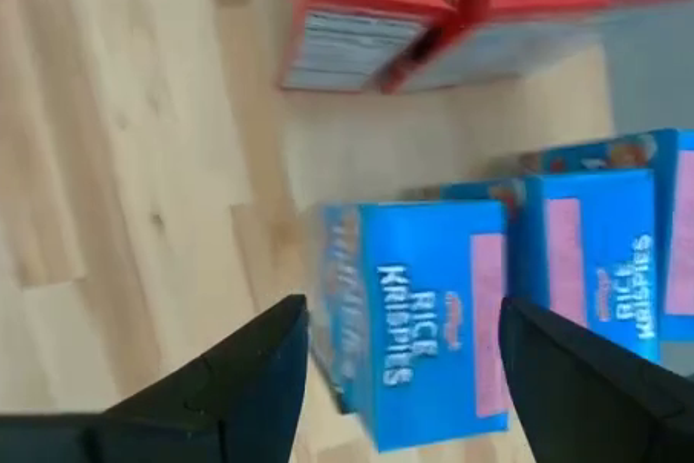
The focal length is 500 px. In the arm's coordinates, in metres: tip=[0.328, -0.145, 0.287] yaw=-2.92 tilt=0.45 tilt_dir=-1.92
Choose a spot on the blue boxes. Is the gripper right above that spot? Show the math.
Blue boxes: at (584, 261)
Spot straight below the gripper: (373, 303)
Offset right in the picture ≈ 0.064 m
Offset up in the picture ≈ 0.011 m
Picture right, in the arm's axes = (cos(yaw), sin(yaw)) = (cos(-2.92), sin(-2.92)) = (-0.976, -0.220)
Picture up, in the arm's axes = (-sin(yaw), cos(yaw)) = (0.220, -0.976)
Move = offset right × picture right + offset up × picture up = 0.064 × (-0.976, -0.220) + 0.011 × (0.220, -0.976) = (-0.060, -0.025) m
Goal = tip + move = (0.328, -0.145) + (-0.060, -0.025) = (0.268, -0.170) m
Distance to move = √((-0.060)² + (-0.025)²) = 0.065 m
Lined up (within 0.02 m)? 0.065 ≥ 0.02, so no
